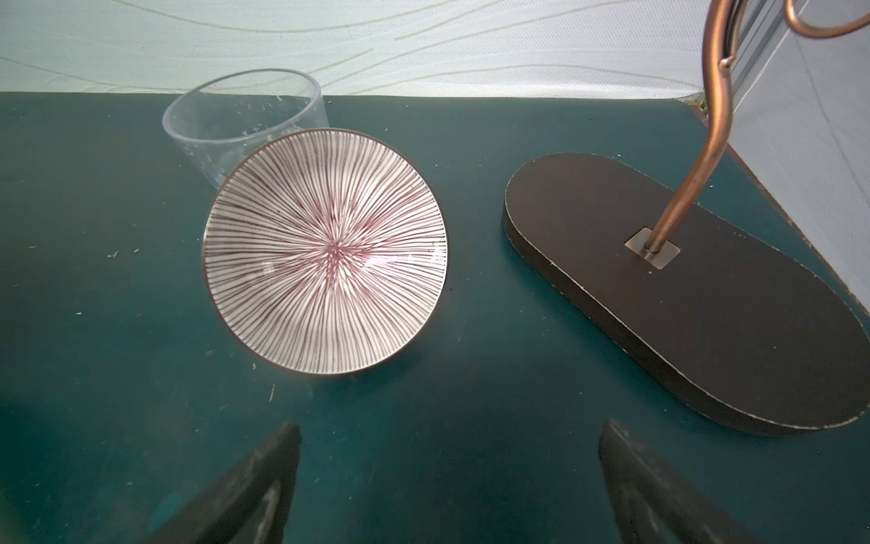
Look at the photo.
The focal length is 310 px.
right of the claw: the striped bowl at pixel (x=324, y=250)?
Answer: no
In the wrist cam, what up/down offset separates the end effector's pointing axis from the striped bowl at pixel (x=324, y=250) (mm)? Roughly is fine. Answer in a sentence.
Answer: To line the gripper up with the striped bowl at pixel (x=324, y=250) in its own frame, it must move 21 millimetres up.
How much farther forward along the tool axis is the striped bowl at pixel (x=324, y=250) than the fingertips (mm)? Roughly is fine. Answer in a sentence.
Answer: The approach-axis offset between the TCP and the striped bowl at pixel (x=324, y=250) is 88 millimetres.
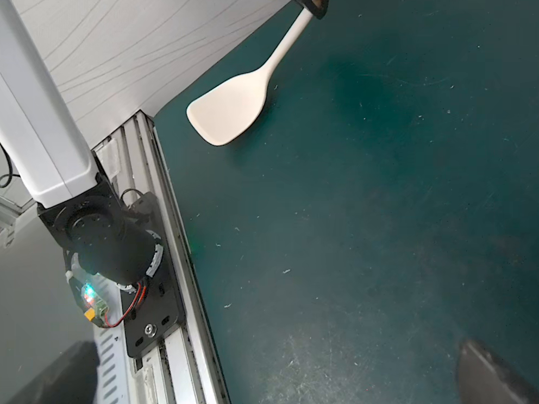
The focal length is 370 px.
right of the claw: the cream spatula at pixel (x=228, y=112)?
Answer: no
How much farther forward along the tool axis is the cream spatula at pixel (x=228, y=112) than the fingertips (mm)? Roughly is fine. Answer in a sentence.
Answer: The approach-axis offset between the TCP and the cream spatula at pixel (x=228, y=112) is 428 millimetres.
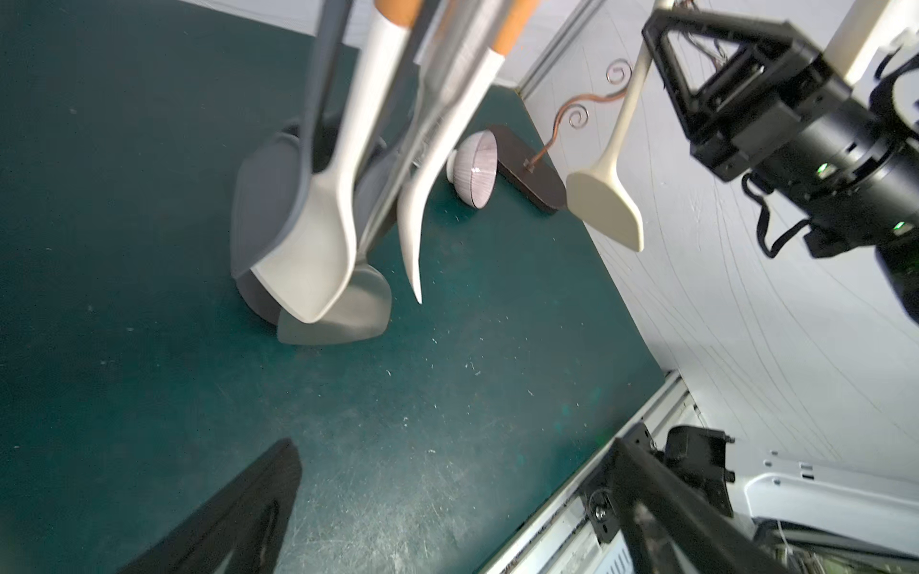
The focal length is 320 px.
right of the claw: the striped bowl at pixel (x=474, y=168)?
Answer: yes
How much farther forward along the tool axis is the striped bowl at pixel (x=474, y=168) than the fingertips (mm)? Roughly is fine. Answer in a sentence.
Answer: The approach-axis offset between the TCP and the striped bowl at pixel (x=474, y=168) is 437 millimetres.
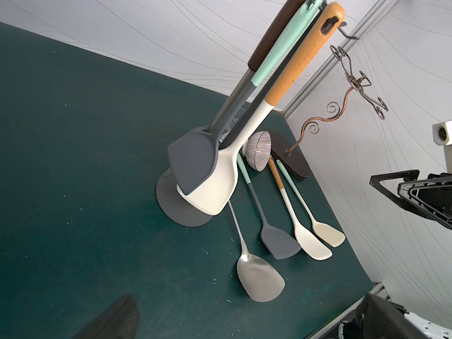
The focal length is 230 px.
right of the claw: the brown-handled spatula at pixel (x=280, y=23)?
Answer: yes
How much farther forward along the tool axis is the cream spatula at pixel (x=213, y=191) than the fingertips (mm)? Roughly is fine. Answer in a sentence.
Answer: The approach-axis offset between the TCP and the cream spatula at pixel (x=213, y=191) is 277 millimetres.
